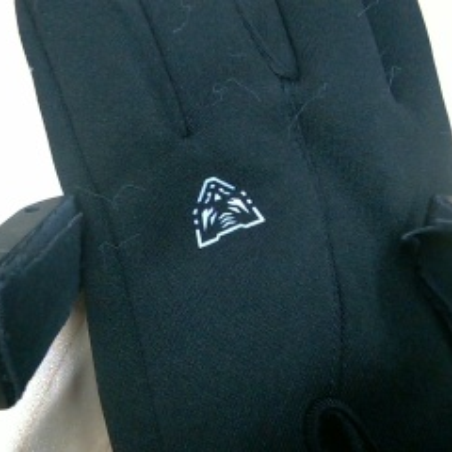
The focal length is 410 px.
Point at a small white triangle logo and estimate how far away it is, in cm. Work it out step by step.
Position in the image: (228, 213)
Endpoints: (193, 219), (246, 195)
Apparent size = √((246 - 193)² + (219 - 195)²) = 58 px
Physical size ≈ 1.4 cm
Depth = focal length · physical size / apparent size = 410 · 1.4 / 58 = 9.9 cm
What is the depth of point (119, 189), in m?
0.099
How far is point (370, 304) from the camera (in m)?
0.096
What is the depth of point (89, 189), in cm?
9.8
